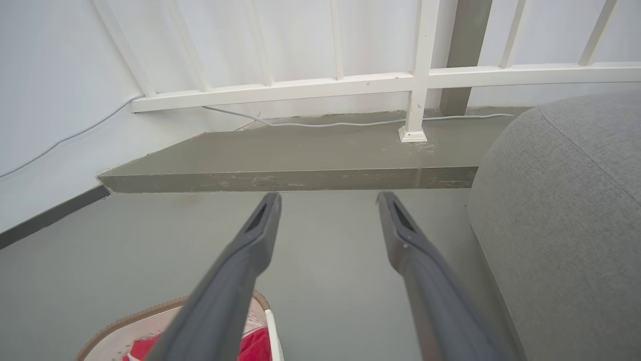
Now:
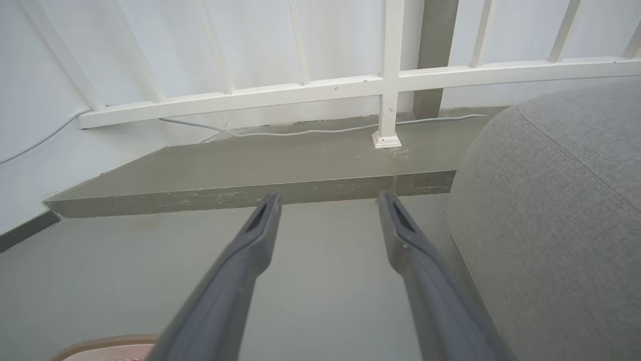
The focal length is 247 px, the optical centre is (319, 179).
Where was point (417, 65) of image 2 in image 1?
[447, 63]
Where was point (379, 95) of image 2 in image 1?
[409, 91]
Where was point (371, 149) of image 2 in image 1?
[397, 142]
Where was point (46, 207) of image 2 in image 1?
[99, 182]
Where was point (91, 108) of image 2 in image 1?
[143, 94]
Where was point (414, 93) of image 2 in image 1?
[443, 91]
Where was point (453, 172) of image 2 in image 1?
[476, 168]
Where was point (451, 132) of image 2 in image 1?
[477, 130]
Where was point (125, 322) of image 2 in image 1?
[173, 283]
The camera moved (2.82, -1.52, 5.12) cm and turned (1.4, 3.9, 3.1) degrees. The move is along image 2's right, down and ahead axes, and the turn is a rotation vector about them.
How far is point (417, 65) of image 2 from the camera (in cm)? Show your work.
Match in image 1: (447, 63)
Lens distortion: small
With the camera's turn undone = (447, 63) rotated by (-1.4, -3.9, -3.1) degrees = (419, 68)
Parallax in y = 68 − 65 = 3 px, too small to triangulate
Depth ≈ 80.2 cm
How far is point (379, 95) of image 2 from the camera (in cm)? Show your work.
Match in image 1: (409, 91)
Lens distortion: small
With the camera's turn undone = (409, 91) rotated by (-1.4, -3.9, -3.1) degrees = (385, 95)
Parallax in x = 385 − 379 = 6 px, too small to triangulate
Depth ≈ 61.8 cm
